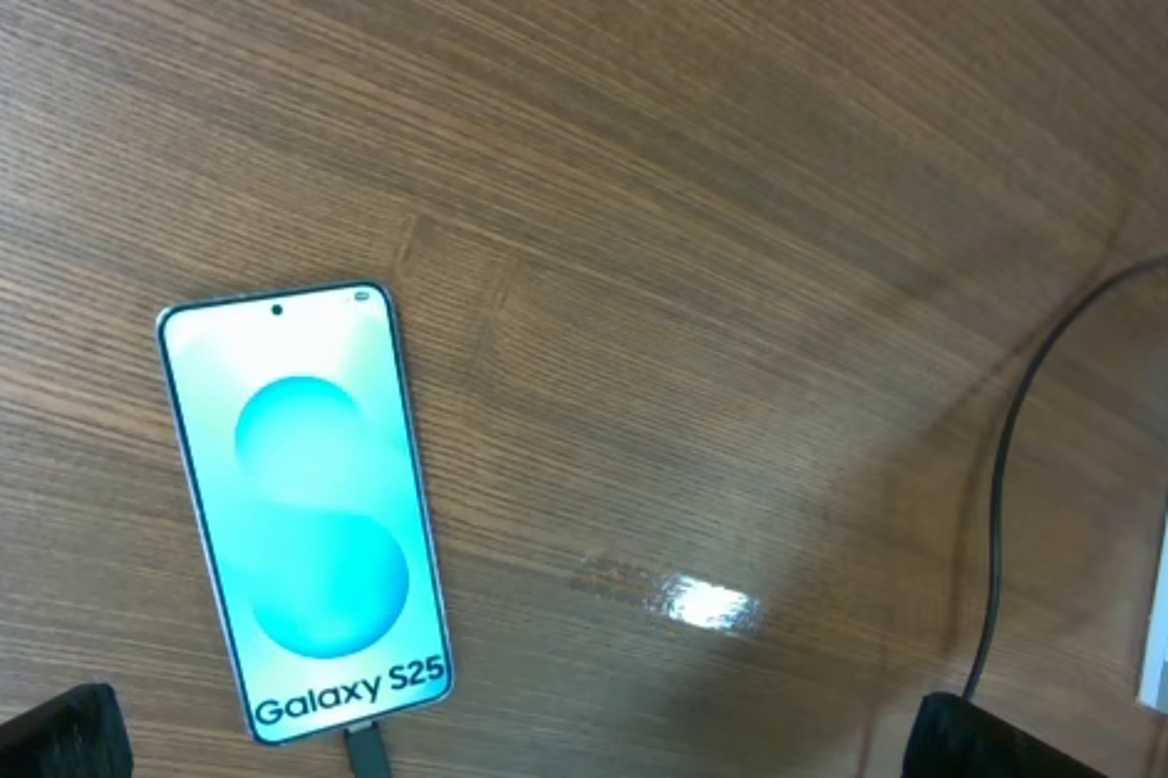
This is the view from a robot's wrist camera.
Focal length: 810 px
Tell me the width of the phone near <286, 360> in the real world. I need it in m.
0.069 metres
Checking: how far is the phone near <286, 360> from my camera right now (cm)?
24.7 centimetres
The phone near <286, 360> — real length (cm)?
14.4 centimetres
